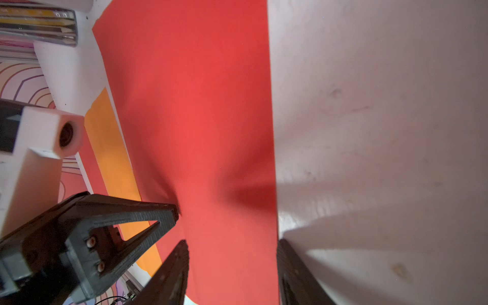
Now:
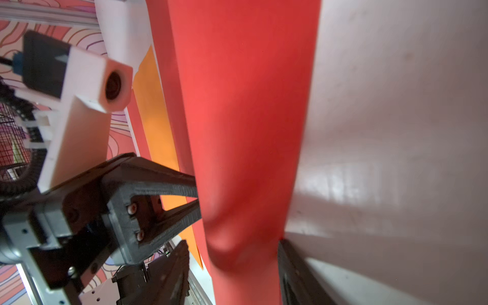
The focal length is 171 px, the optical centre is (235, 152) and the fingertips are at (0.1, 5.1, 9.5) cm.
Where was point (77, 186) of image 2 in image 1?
[34, 229]
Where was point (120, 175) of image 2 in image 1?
[76, 213]
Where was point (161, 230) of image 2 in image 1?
[122, 258]
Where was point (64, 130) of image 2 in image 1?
[17, 181]
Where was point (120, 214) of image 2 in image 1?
[79, 249]
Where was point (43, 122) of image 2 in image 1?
out of view
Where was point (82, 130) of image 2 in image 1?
[34, 178]
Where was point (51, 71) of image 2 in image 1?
[3, 130]
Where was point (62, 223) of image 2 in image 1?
[21, 265]
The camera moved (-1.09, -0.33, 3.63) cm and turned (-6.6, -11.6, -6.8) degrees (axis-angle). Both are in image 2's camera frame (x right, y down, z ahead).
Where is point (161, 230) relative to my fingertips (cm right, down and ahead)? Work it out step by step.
Same point in image 1: (122, 258)
Lens distortion: small, but non-square pixels can throw off triangulation
Estimated depth ~ 13.7 cm
Right of the camera ~ -5.9 cm
Down from the camera ~ 5.9 cm
Offset = (right, down, depth) - fingertips = (-5.9, 5.9, 13.7) - (0.1, 5.1, 9.5) = (-6.0, 0.8, 4.2) cm
Would the fingertips close on that exact spot? no
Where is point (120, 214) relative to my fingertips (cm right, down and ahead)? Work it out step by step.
Same point in image 1: (79, 249)
Lens distortion: small, but non-square pixels can throw off triangulation
Estimated depth ~ 12.3 cm
Right of the camera ~ -8.3 cm
Down from the camera ~ 4.2 cm
Offset = (right, down, depth) - fingertips = (-8.3, 4.2, 12.3) - (0.1, 5.1, 9.5) = (-8.4, -0.9, 2.8) cm
Would the fingertips close on that exact spot? no
